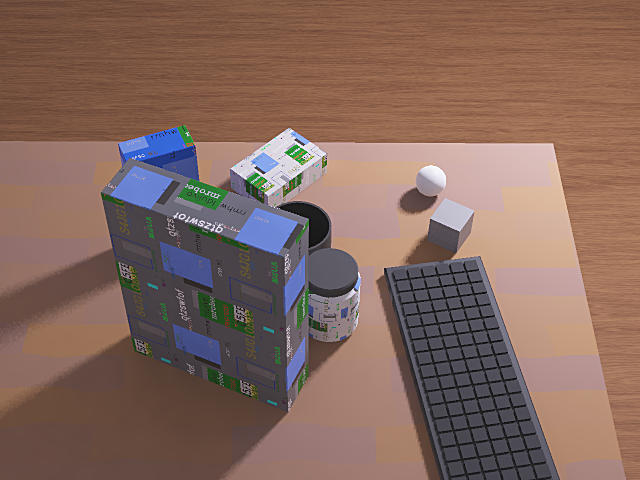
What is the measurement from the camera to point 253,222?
3.463 ft

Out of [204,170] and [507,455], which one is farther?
[204,170]

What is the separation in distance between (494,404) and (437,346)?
0.101 m

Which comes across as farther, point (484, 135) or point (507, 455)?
point (484, 135)

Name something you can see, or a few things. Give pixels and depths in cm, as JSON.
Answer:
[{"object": "box", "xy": [212, 281], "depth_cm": 111.0}, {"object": "cube", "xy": [450, 225], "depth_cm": 137.9}]

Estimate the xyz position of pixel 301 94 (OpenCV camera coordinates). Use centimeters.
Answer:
(-4.5, -35.1, 252.9)

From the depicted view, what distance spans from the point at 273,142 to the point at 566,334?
48.5cm

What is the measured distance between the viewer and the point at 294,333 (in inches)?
45.30

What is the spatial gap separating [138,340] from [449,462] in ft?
1.305

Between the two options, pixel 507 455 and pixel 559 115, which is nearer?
pixel 507 455

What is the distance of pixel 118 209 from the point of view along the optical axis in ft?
3.575

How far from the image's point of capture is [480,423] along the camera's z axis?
1212 millimetres

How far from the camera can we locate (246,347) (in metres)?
1.174

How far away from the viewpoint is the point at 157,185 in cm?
108.8

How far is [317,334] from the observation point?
4.241ft

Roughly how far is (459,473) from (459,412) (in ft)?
0.261

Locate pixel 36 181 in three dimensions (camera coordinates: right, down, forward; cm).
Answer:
(-40.2, -8.3, 148.6)

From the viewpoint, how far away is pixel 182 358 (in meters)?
1.255
